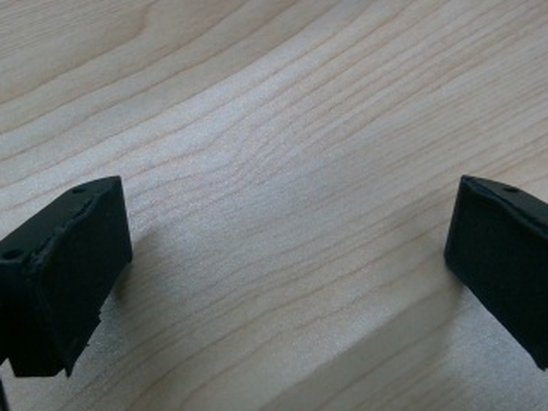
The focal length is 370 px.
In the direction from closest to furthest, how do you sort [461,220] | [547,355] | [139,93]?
1. [547,355]
2. [461,220]
3. [139,93]

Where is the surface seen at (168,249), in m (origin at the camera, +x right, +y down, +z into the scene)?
(-0.029, 0.012, 0.102)

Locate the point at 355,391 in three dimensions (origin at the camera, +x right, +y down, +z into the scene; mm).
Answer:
(20, 45, 90)

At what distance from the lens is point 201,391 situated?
0.292 ft

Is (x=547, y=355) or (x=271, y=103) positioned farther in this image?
(x=271, y=103)

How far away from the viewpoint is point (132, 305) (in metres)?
0.096

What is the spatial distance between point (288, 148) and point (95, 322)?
0.234 ft

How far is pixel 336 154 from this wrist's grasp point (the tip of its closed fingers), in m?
0.022

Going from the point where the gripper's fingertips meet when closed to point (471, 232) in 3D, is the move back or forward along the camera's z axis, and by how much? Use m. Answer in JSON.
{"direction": "back", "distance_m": 0.028}

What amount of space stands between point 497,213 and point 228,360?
0.069 meters

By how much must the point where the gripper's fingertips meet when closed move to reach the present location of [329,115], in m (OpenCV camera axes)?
(0.011, -0.031, 0.009)

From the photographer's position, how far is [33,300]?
0.060 metres

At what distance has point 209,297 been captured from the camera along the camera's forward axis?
97 millimetres

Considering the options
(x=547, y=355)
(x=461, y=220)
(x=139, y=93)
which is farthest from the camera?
(x=139, y=93)

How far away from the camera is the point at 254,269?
101mm

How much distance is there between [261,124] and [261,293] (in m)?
0.053

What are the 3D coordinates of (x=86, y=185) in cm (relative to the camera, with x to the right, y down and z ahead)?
(-4.3, -0.4, 8.3)

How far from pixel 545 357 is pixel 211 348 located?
0.228 feet

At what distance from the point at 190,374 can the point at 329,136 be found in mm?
79

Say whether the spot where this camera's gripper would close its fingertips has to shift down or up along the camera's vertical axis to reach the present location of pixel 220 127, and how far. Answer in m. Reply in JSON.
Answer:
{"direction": "up", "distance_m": 0.027}

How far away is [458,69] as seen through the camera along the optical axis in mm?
132

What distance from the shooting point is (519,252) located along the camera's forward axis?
0.232ft

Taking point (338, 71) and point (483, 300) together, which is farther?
point (338, 71)

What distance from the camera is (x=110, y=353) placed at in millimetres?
91

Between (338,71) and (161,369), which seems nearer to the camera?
(161,369)

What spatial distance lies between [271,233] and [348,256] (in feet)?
0.073

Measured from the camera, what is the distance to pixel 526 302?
0.228ft
